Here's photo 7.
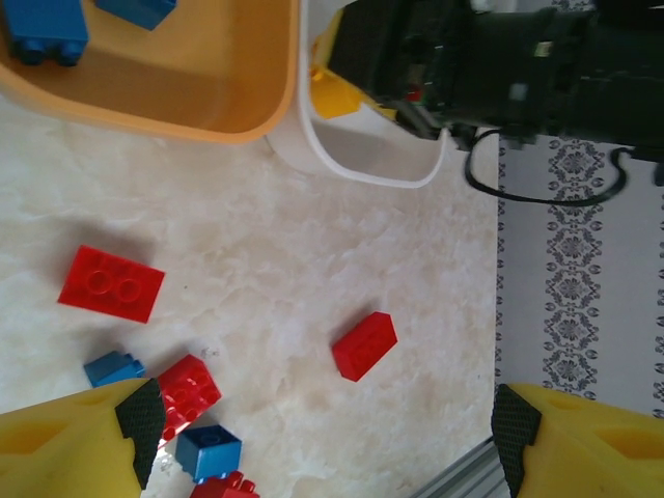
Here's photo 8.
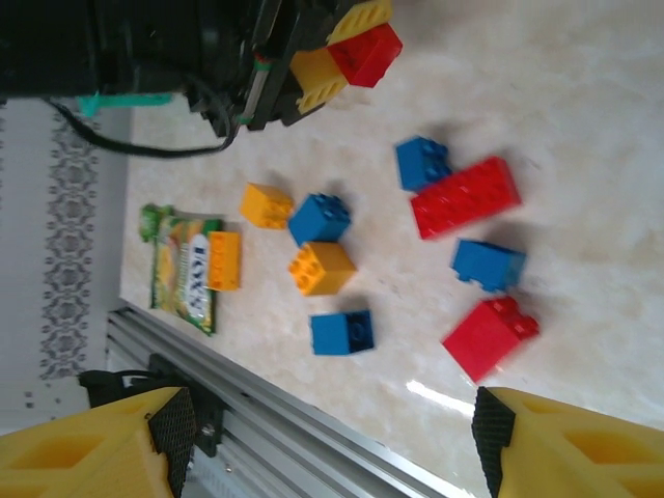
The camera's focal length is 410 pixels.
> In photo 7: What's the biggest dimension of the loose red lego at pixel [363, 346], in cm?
6.8 centimetres.
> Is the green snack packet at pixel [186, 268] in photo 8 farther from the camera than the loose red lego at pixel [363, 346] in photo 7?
Yes.
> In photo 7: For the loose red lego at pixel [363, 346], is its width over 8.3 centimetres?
No.
